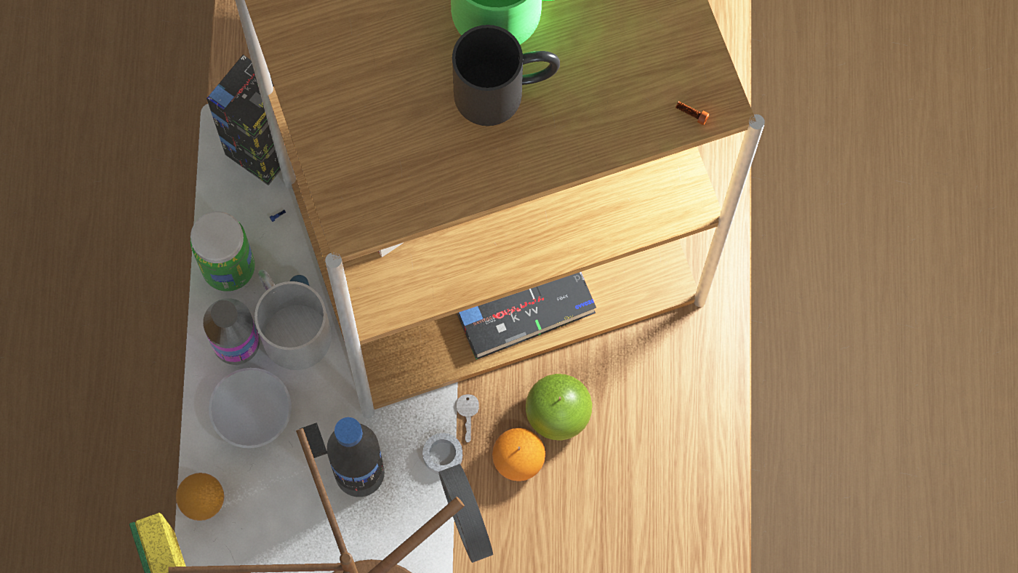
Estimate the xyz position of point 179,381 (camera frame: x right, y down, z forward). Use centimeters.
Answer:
(-52.9, 15.2, 367.1)

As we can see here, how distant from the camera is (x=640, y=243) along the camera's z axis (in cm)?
249.9

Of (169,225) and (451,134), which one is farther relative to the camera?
(169,225)

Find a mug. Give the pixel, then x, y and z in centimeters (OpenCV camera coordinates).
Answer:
[493,73], at (-1.5, -20.6, 221.9)

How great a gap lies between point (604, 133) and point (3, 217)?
179.3 centimetres

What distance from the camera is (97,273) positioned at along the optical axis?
12.208 ft

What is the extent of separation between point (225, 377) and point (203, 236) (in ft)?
0.587

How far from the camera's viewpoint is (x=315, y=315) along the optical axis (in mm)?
2804

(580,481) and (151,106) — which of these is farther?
(151,106)

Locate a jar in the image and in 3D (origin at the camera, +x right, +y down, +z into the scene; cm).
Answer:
(222, 251), at (-33.8, -4.2, 269.6)

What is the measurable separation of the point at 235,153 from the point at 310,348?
27.8 cm

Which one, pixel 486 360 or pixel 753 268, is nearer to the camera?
pixel 486 360

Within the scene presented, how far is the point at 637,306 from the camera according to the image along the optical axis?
2.798m

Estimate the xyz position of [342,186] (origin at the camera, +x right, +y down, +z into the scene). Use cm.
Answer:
(-16.0, -9.6, 219.0)

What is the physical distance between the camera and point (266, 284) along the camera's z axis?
8.967ft

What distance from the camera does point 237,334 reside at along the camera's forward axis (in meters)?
2.694

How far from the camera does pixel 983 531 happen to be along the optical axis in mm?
3612

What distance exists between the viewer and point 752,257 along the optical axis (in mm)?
3736

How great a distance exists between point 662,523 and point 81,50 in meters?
1.567
